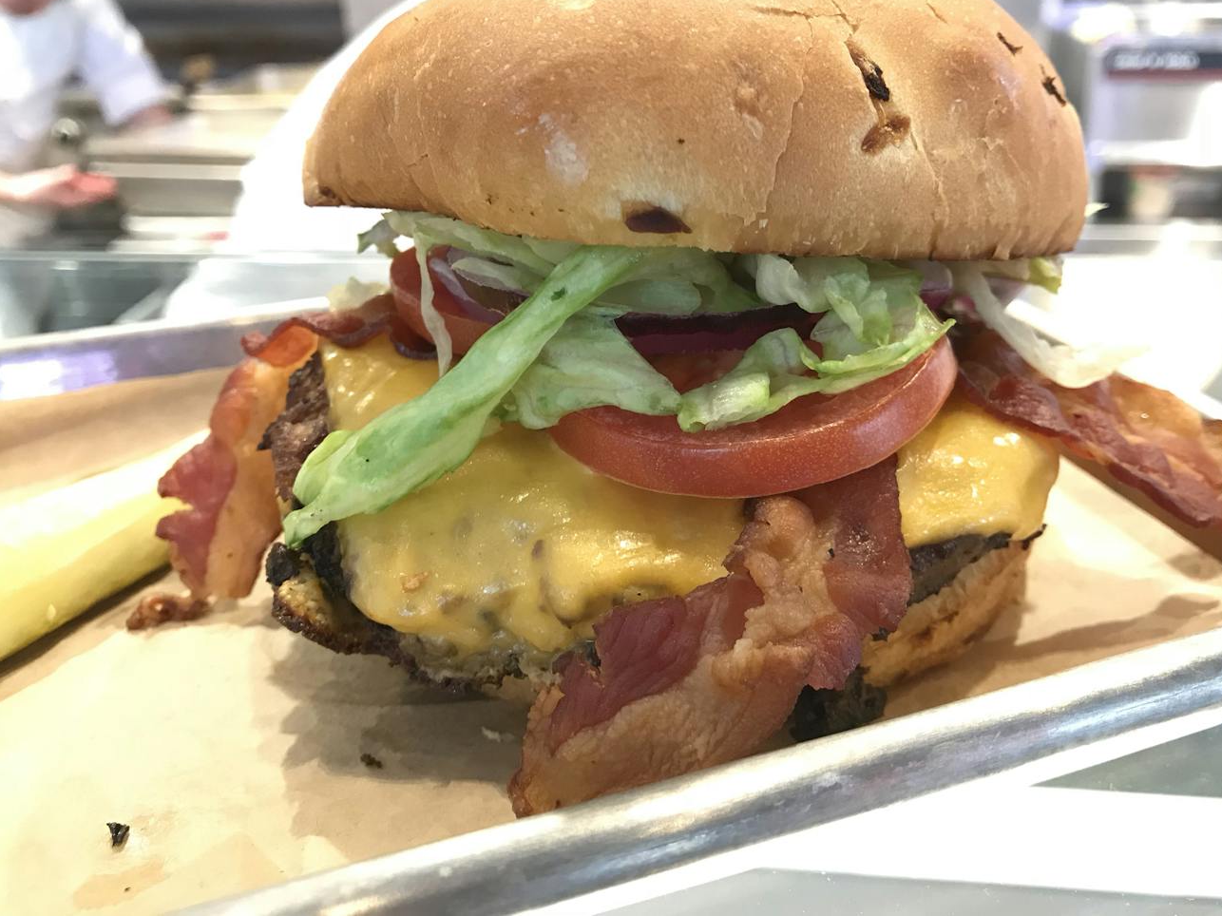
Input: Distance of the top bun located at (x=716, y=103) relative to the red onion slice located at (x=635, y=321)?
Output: It's about 3.6 centimeters.
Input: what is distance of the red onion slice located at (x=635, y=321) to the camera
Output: Looks like 18.7 centimeters.
